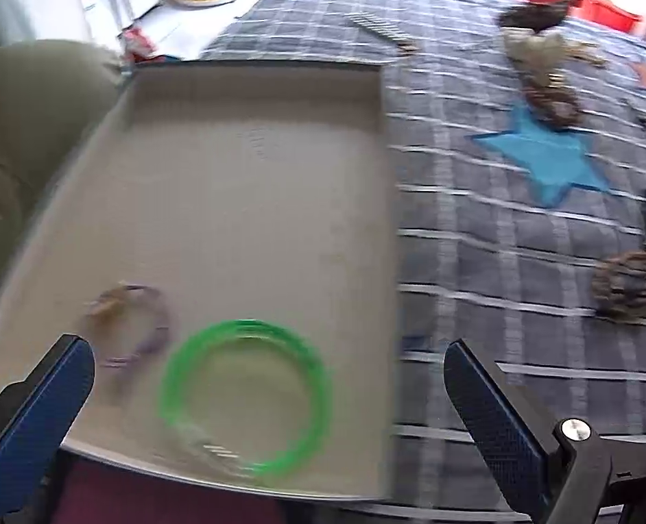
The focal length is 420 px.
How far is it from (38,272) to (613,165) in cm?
44.8

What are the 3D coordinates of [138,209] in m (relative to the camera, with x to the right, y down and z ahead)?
(-0.118, -0.033, 0.253)

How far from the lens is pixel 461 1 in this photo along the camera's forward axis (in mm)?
489

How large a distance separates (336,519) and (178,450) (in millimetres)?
78

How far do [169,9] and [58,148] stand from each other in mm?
1679

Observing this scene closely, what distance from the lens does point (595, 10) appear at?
136.7 cm

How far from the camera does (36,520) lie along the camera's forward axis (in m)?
0.14

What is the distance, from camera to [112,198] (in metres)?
0.26

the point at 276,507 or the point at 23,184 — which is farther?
the point at 23,184

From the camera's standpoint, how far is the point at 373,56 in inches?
14.72

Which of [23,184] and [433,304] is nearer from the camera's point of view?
[433,304]

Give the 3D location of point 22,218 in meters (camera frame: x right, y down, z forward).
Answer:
(-0.356, -0.044, 0.412)

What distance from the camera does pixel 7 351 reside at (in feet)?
0.61

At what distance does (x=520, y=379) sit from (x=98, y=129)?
0.32 meters

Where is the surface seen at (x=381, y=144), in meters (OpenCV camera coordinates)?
(0.043, -0.083, 0.293)

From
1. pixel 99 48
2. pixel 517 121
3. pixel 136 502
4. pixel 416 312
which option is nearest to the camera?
pixel 136 502

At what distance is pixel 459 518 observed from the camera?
16.4 cm

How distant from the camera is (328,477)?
0.573 feet

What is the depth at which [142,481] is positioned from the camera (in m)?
0.17

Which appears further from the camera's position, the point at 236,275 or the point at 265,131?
the point at 265,131

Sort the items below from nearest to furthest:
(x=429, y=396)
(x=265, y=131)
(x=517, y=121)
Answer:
(x=429, y=396)
(x=265, y=131)
(x=517, y=121)

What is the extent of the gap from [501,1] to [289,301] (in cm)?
57.4

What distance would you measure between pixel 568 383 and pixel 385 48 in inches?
13.54
